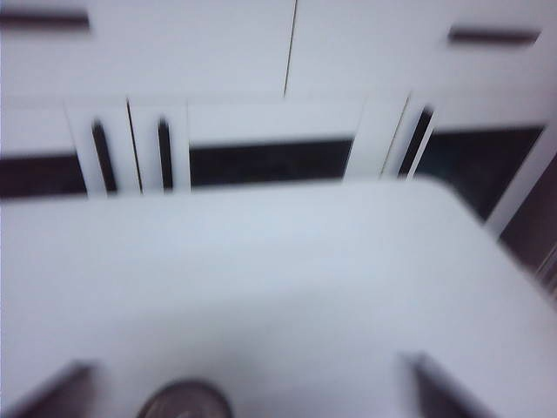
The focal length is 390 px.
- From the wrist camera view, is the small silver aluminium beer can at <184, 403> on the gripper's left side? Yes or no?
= Yes
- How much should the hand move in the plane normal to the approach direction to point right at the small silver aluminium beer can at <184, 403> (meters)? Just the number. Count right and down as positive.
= -0.05, 0.13
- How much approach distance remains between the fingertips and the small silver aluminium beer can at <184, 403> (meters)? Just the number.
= 0.08
